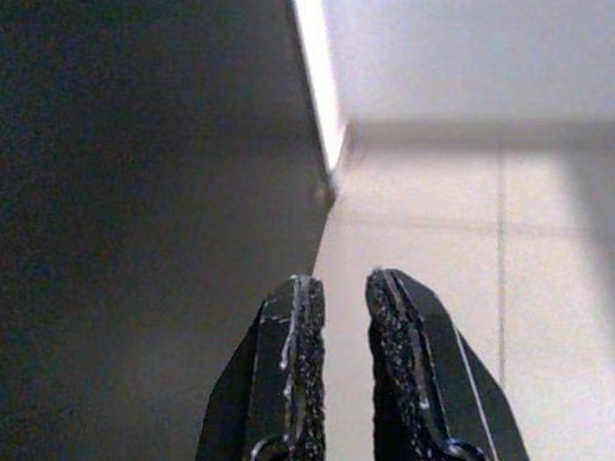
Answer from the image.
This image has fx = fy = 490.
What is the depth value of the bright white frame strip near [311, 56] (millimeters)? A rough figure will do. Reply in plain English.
Somewhere near 914mm.
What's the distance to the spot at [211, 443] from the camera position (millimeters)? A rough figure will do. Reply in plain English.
Close to 66mm.
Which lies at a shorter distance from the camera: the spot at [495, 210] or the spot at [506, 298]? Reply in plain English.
The spot at [506, 298], it seems.
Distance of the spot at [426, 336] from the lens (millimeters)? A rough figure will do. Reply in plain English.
Estimated at 77mm.
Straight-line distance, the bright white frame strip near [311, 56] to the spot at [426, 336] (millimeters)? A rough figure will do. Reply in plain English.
About 905mm, straight-line.
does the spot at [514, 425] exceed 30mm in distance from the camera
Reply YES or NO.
YES
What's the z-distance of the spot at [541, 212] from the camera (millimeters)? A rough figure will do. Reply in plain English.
I'd say 1086mm.
